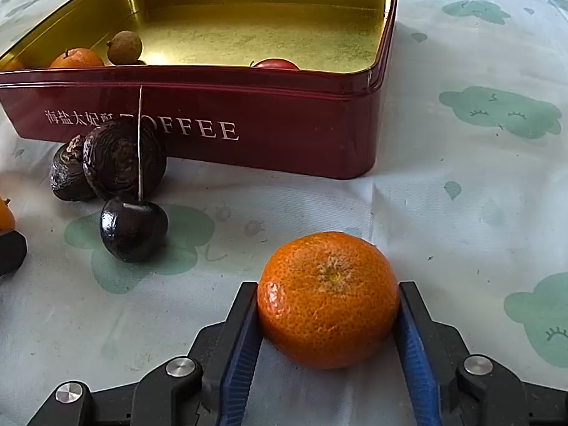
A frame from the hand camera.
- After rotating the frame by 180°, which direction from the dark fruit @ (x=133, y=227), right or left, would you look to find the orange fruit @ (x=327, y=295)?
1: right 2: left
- 2
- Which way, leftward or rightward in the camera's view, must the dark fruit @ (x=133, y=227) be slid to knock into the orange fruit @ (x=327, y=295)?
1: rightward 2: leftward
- 1
